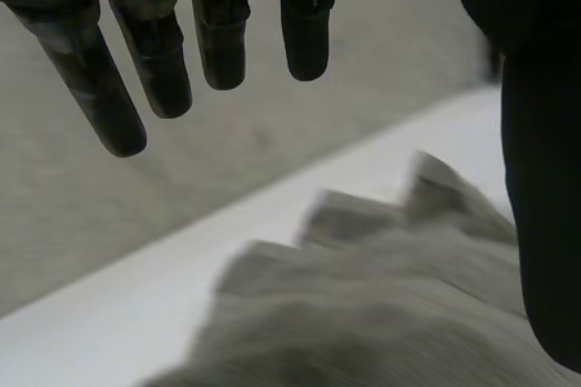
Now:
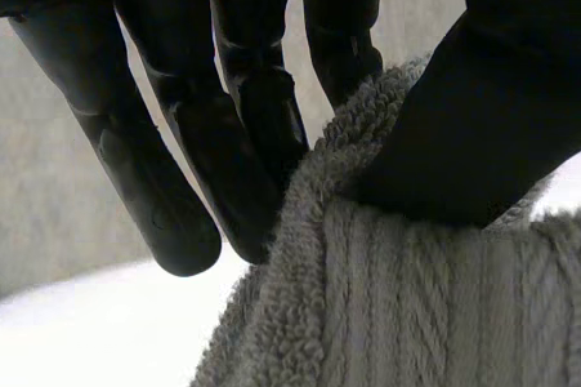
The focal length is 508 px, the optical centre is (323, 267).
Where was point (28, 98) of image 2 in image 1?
out of view
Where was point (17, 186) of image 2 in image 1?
out of view
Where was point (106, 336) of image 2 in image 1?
out of view
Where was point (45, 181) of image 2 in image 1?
out of view
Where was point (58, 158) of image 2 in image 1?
out of view
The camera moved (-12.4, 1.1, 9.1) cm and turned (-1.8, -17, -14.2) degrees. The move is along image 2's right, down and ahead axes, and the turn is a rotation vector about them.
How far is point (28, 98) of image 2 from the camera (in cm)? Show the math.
Match in image 1: out of view, so can't triangulate
Estimated depth ≈ 56.4 cm
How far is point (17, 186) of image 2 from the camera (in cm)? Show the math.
Match in image 1: out of view, so can't triangulate
Estimated depth ≈ 58.9 cm
